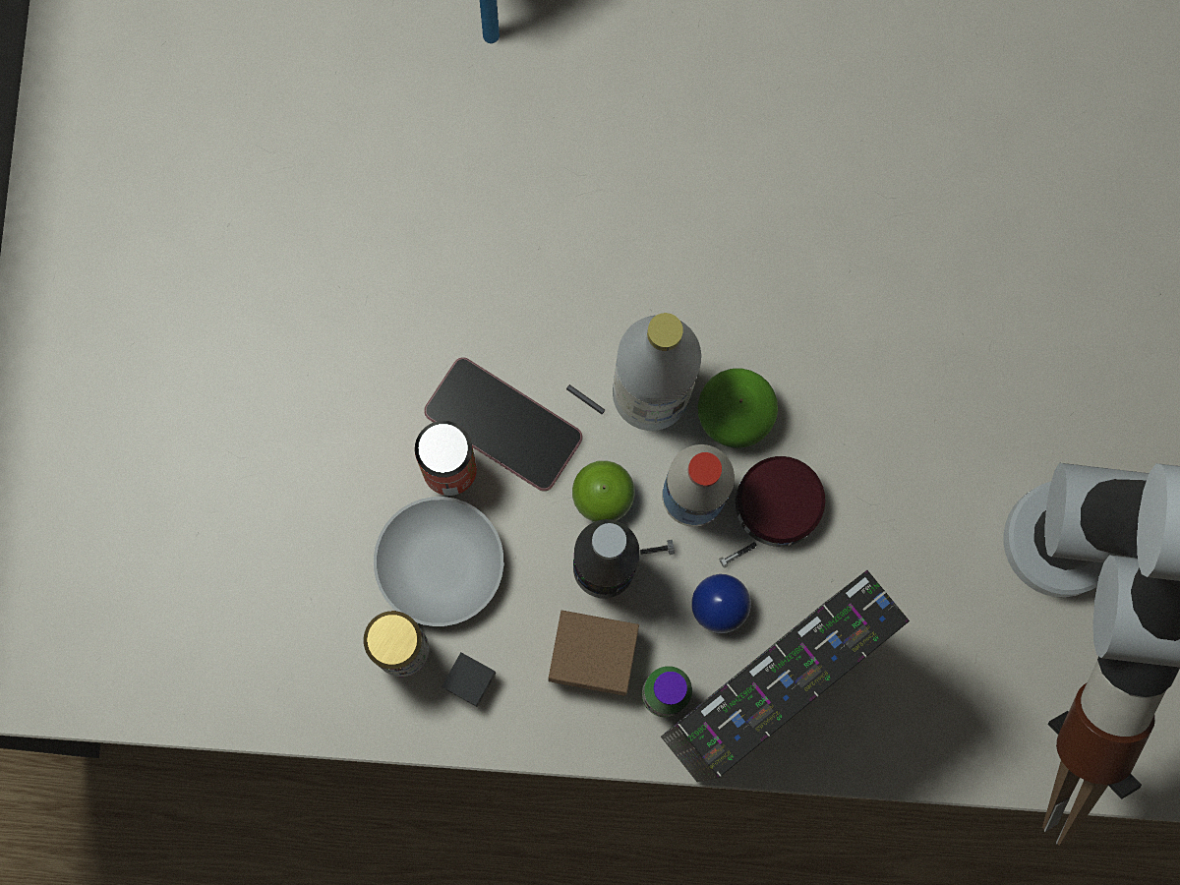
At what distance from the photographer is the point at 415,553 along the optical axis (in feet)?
7.34

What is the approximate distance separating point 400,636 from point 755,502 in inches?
14.67

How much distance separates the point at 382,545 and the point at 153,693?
10.30 inches

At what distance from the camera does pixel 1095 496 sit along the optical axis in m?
1.98

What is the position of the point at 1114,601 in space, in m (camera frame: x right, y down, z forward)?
(0.423, 0.128, 1.861)

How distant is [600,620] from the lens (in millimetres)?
2175

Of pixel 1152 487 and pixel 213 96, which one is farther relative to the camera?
pixel 213 96

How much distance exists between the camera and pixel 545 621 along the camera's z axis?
2.23 meters

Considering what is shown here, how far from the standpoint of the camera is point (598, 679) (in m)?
2.17

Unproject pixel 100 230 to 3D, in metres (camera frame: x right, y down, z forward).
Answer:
(-0.485, -0.210, 2.286)

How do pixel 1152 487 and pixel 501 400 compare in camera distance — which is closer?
pixel 1152 487

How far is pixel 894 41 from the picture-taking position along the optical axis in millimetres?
2328

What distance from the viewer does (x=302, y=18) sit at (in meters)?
2.32

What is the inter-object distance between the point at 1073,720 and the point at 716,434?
1.467 ft

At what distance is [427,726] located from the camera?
7.265ft

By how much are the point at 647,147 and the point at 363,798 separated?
1.05m

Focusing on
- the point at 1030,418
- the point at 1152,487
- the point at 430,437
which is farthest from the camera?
the point at 1030,418
